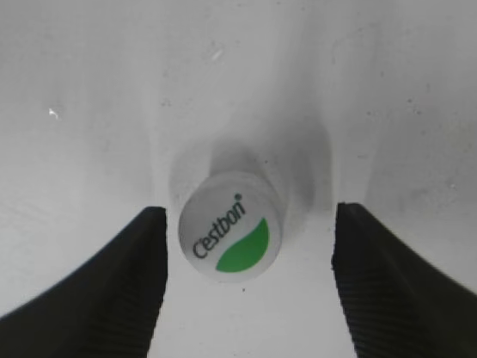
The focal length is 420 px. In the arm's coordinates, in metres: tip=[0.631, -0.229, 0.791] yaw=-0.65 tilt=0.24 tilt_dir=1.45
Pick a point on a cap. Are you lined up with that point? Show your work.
Cap: pixel (229, 237)
Where the gripper would land: (252, 236)
Offset right in the image: about -0.006 m
Offset up in the image: about 0.000 m
Image right, in the arm's axes = (cos(yaw), sin(yaw)) = (cos(-0.65), sin(-0.65)) = (0.796, -0.605)
Image up, in the arm's axes = (-sin(yaw), cos(yaw)) = (0.605, 0.796)
Move = offset right * image right + offset up * image up = -0.006 * (0.796, -0.605) + 0.000 * (0.605, 0.796) = (-0.005, 0.004) m
Goal = tip + move = (0.631, -0.229) + (-0.005, 0.004) = (0.626, -0.225) m
Distance to move = sqrt((-0.005)^2 + 0.004^2) = 0.006 m
Lined up (within 0.02 m)? 0.006 < 0.02, so yes
